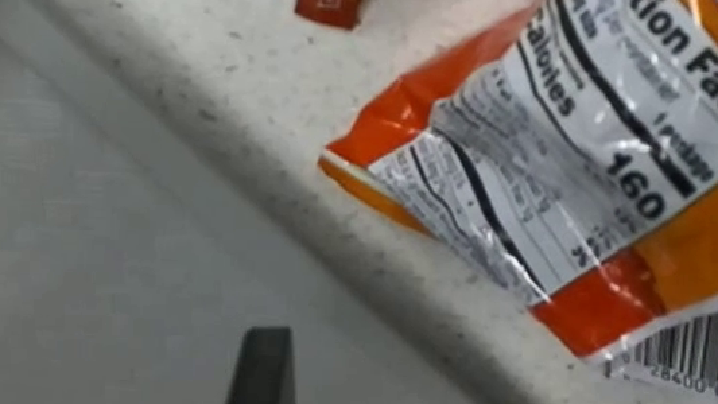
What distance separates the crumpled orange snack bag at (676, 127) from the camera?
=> ~13.9cm
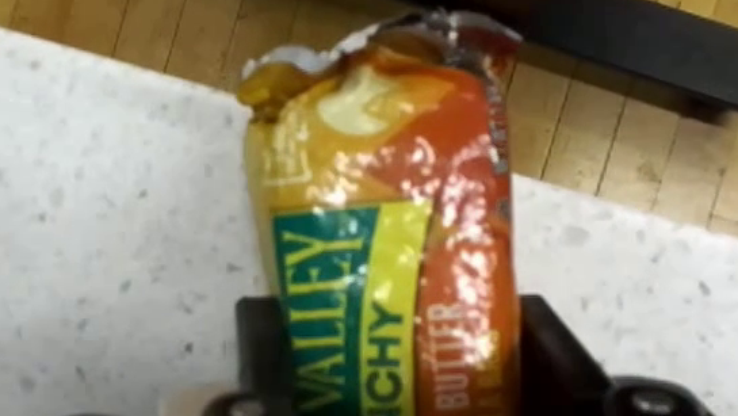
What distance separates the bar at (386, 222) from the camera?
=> ~15.0cm
